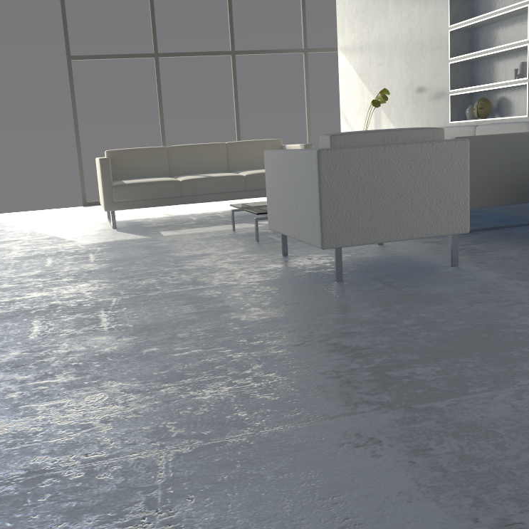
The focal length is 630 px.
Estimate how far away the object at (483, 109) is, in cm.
495.1
